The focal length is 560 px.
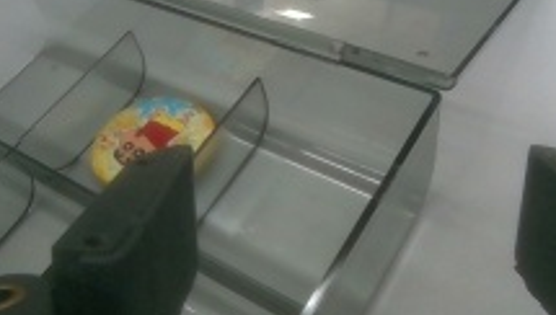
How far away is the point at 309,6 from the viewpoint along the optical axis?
23.8 centimetres

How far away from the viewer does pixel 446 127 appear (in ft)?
0.622

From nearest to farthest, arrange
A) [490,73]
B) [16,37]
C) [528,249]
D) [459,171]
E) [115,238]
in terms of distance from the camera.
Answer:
[115,238]
[528,249]
[459,171]
[490,73]
[16,37]

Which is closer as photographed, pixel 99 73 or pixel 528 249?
pixel 528 249

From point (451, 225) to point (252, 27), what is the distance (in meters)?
0.085

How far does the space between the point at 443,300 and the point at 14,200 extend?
5.86 inches

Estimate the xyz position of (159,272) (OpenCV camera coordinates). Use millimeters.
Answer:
(-16, 16, 79)

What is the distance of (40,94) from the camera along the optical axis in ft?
0.768

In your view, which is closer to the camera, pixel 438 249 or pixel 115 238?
pixel 115 238

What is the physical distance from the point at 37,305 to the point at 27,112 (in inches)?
7.21

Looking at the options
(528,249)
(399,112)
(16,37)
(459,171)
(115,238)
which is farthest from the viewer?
(16,37)

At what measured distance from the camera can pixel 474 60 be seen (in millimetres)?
204

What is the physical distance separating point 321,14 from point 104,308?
18.8 cm

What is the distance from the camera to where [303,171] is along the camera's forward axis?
0.188 meters

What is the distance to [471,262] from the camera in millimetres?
161

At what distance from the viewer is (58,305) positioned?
6.8cm

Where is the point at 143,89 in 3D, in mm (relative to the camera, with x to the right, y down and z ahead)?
(-52, -27, 220)

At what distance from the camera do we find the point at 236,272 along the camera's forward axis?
6.34 inches

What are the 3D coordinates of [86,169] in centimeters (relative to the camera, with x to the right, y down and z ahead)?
(-6.7, 0.4, 20.3)

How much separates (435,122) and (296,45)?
46 millimetres

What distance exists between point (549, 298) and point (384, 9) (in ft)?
0.538

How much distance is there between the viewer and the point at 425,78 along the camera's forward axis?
0.147 meters
